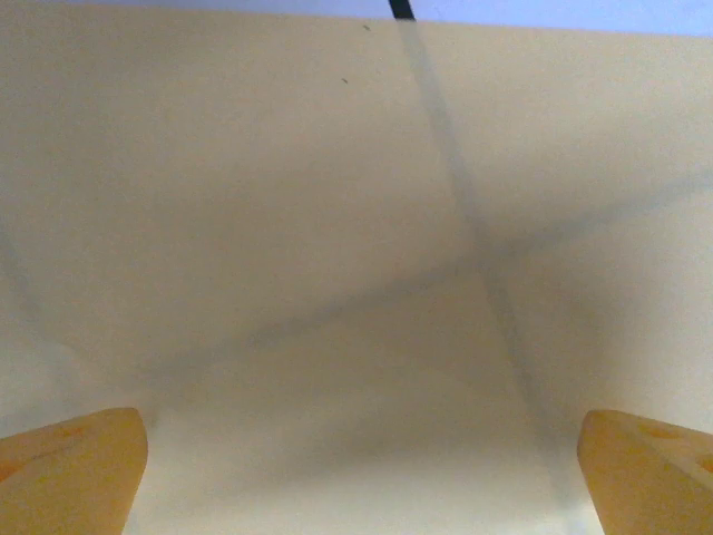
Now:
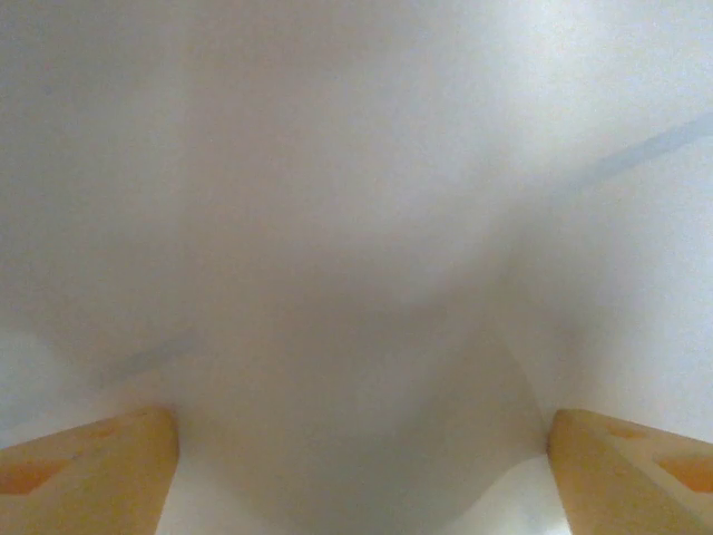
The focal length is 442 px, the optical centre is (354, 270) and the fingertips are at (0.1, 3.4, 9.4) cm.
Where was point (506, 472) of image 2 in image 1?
[535, 475]
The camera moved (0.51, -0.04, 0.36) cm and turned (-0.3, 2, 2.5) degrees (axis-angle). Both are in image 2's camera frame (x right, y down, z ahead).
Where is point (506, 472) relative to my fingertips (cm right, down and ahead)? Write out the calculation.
Same point in image 1: (535, 475)
Lens distortion: small
With the camera's turn undone = (535, 475) rotated by (0.3, -2, -2.5) degrees = (525, 462)
Disparity in x = 525 - 506 = 19 px
Pixels from centre = 525 - 354 = 171 px
Depth = (focal length × move right - pixels from centre × move ahead) / disparity = (442 × 0.51 - 171 × 0.36) / 19 = (225.42 - 61.56) / 19 = 163.86 / 19 = 8.6 cm
Right of the camera = (x - centre x) × depth / focal length = (506 - 354) × 8.6 / 442 = 3.0 cm
Down from the camera = (y - centre y) × depth / focal length = (472 - 270) × 8.6 / 442 = 3.9 cm
From the fingertips = (right, down, depth) - fingertips = (3.0, 3.9, 8.6) - (0.1, 3.4, 9.4) = (2.9, 0.5, -0.8) cm
Between the fingers? maybe
